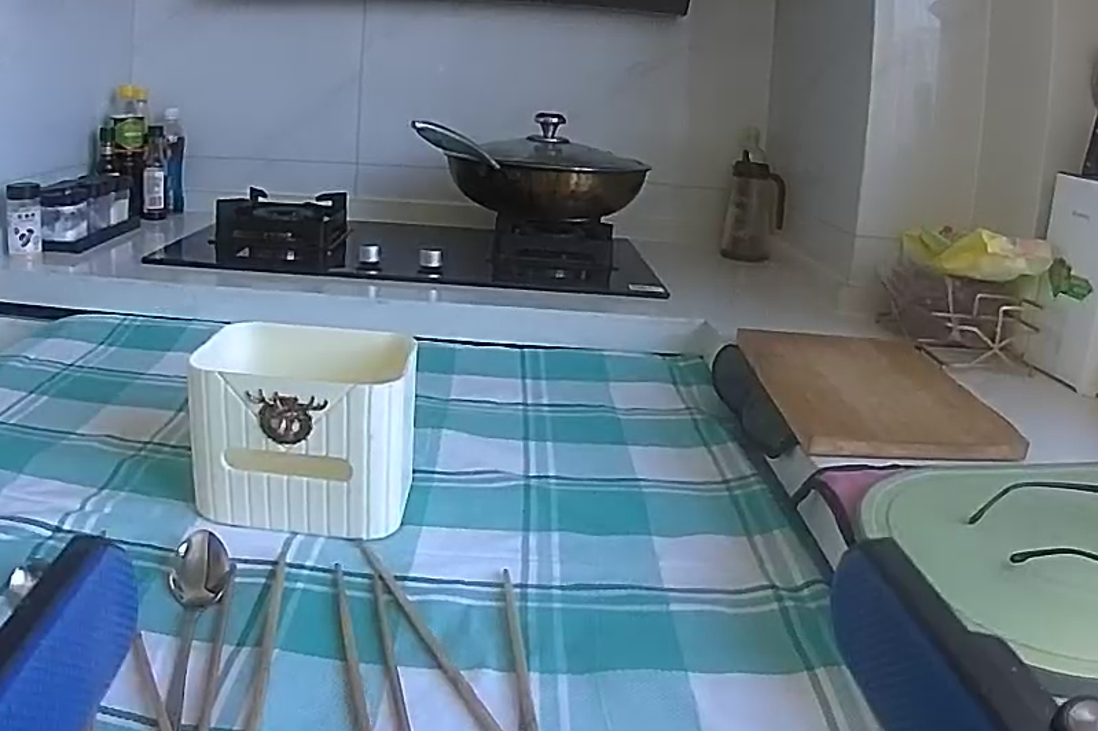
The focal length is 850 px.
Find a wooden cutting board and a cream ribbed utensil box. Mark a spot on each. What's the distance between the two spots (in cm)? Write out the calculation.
Wooden cutting board: at (849, 396), depth ≈ 73.0 cm
Cream ribbed utensil box: at (300, 415), depth ≈ 58.1 cm
Gap in the image plane ≈ 47.0 cm
Depth gap = 73.0 − 58.1 = 14.9 cm
Distance = √(gap in the image plane² + depth gap²) = √(47.0² + 14.9²) = 49.3 cm
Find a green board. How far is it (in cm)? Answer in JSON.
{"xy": [1086, 625], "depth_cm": 36.0}
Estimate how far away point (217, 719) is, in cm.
39.9
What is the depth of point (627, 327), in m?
1.055
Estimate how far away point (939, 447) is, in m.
0.615
